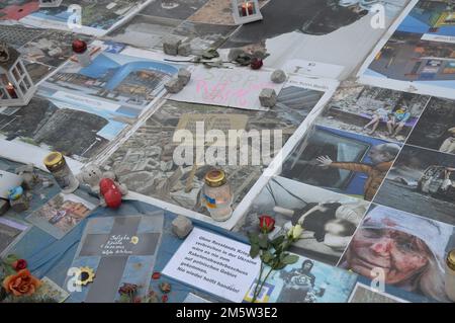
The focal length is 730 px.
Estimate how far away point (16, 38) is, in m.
2.768
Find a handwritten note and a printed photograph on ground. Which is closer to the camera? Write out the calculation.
Handwritten note: pixel (226, 87), depth ≈ 235.7 cm
Printed photograph on ground: pixel (185, 179), depth ≈ 209.0 cm
Depths: 209.0 < 235.7
Closer to the camera: printed photograph on ground
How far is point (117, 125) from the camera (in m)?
2.290
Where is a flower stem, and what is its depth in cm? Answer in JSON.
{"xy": [259, 280], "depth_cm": 182.5}
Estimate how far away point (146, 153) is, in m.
2.183
